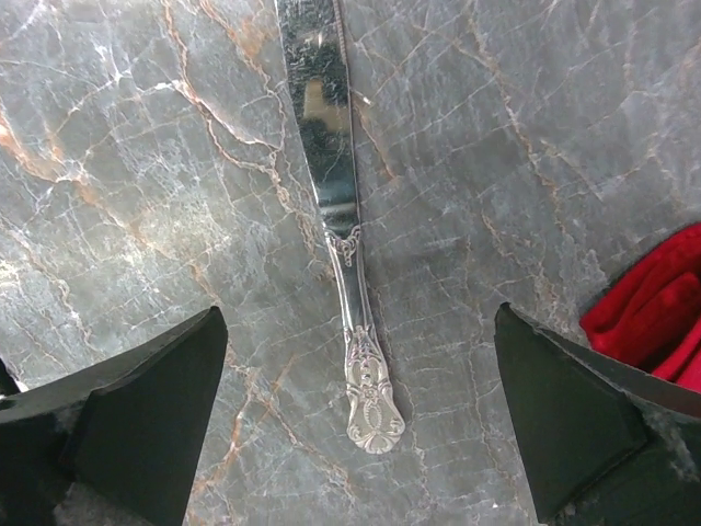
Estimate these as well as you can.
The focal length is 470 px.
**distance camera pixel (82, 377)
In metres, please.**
0.094 m

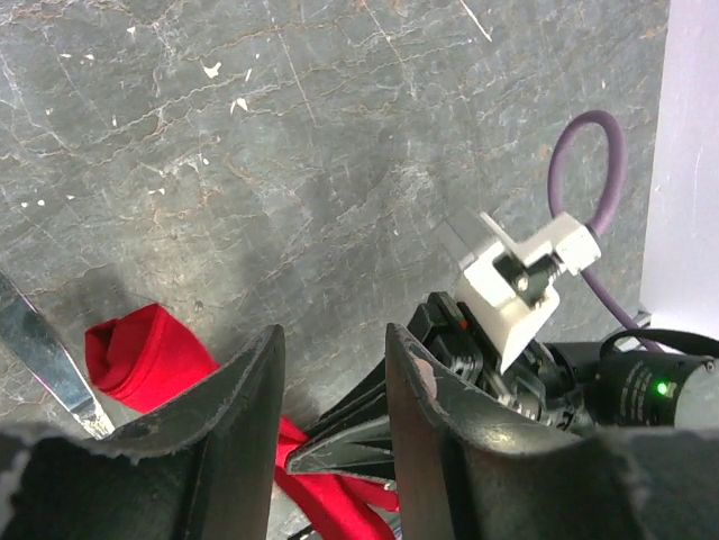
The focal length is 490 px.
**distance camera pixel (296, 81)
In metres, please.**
0.312 m

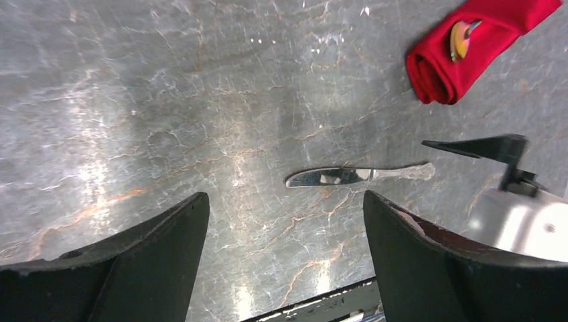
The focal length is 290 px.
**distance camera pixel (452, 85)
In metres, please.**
0.328 m

